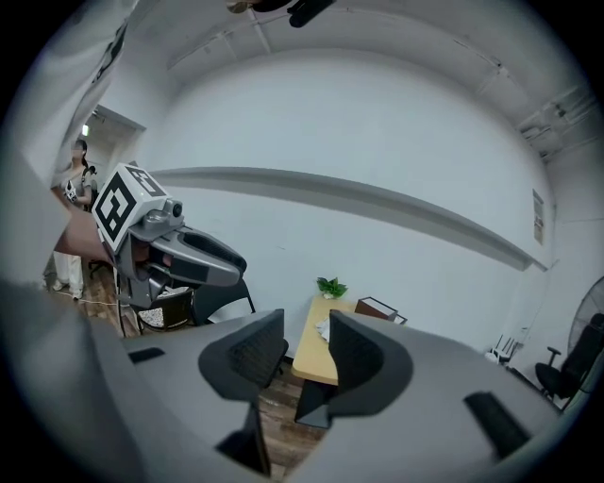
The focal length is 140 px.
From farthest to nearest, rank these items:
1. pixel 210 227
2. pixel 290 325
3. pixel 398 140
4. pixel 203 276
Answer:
pixel 210 227
pixel 290 325
pixel 398 140
pixel 203 276

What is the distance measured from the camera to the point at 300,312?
1.027 metres

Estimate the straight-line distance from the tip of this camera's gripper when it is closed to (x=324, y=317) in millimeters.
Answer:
704

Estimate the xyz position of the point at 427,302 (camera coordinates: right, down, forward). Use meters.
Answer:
(0.938, 0.464, 0.828)

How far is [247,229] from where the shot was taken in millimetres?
1120

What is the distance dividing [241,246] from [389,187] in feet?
3.838

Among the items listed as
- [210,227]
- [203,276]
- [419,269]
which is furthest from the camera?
[210,227]

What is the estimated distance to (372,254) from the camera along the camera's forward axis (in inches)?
36.39

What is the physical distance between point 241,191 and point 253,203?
176 millimetres

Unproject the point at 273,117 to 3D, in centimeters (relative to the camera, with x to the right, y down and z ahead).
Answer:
(-24.3, -97.0, 89.2)

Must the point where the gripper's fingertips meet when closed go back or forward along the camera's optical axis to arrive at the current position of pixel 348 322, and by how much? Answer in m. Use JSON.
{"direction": "back", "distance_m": 0.024}

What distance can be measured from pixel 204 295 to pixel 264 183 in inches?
35.86

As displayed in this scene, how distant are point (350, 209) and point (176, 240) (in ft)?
3.192

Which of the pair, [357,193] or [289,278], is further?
[289,278]

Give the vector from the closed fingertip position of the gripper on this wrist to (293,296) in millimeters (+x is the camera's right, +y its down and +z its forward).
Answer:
(-79, 370, 933)

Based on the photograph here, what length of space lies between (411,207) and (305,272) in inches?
35.87

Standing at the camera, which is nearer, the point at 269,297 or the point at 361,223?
the point at 361,223

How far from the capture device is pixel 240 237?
1135 millimetres

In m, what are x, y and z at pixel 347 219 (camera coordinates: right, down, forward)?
(0.302, -0.153, 0.961)

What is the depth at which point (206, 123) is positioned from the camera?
1051 mm

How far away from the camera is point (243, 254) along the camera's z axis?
1129 millimetres

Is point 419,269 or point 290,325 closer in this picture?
point 419,269

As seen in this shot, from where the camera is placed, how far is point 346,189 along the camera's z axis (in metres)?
0.946

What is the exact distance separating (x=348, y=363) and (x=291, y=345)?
1.274m

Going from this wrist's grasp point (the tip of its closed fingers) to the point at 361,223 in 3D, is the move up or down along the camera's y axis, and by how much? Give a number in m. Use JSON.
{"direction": "up", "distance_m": 0.179}

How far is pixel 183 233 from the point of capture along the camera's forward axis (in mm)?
159

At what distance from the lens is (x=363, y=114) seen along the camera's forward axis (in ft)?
2.510
